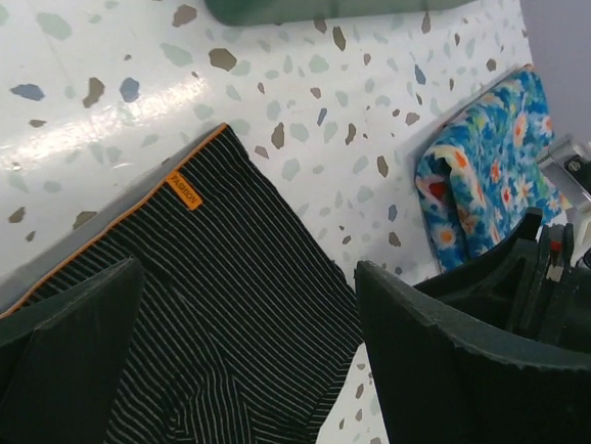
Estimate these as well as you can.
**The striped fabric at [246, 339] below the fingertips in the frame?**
yes

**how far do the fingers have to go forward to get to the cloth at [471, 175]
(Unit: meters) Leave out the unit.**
0.175

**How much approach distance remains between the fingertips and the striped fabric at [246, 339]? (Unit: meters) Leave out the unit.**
0.043

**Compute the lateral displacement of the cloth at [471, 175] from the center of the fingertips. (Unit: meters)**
right by 0.192

